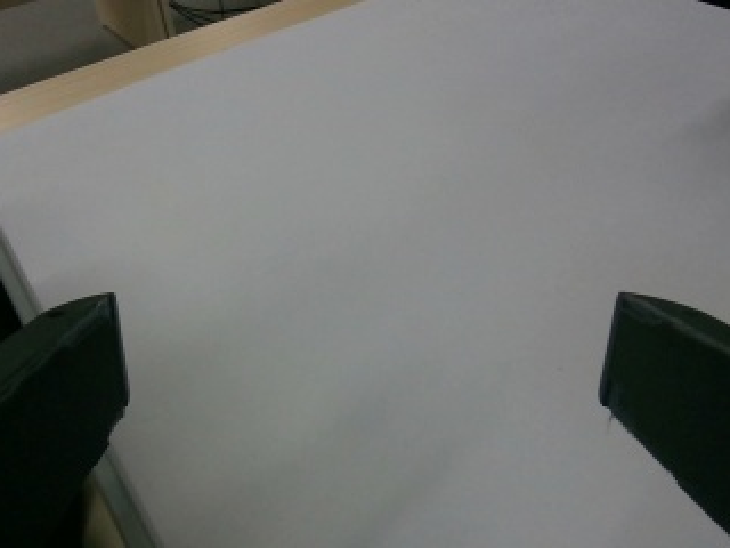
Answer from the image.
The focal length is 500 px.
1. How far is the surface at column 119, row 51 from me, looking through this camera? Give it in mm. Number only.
1794
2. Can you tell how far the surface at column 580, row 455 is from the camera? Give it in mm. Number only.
205
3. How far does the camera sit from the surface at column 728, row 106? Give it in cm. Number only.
38.7
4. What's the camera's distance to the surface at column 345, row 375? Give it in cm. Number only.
22.1
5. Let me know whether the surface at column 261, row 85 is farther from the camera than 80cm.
no
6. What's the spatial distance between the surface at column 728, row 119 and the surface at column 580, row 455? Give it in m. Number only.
0.304
